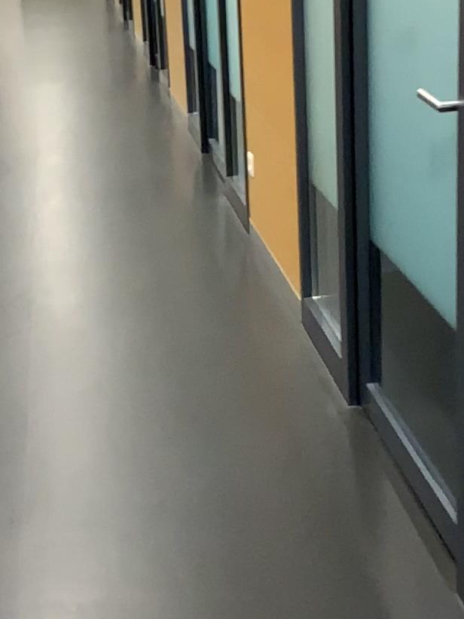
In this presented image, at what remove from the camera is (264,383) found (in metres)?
3.53

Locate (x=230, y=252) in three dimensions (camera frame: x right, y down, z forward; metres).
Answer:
(-0.01, -0.22, 4.67)

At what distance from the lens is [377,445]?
3.16 m

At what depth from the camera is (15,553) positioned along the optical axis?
272cm

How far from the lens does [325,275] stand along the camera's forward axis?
3453 millimetres

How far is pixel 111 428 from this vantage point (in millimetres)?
3292

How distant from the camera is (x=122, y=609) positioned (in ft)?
8.25

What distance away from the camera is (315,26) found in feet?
10.3

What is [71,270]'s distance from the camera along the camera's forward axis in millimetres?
4517

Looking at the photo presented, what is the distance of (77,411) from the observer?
340 centimetres
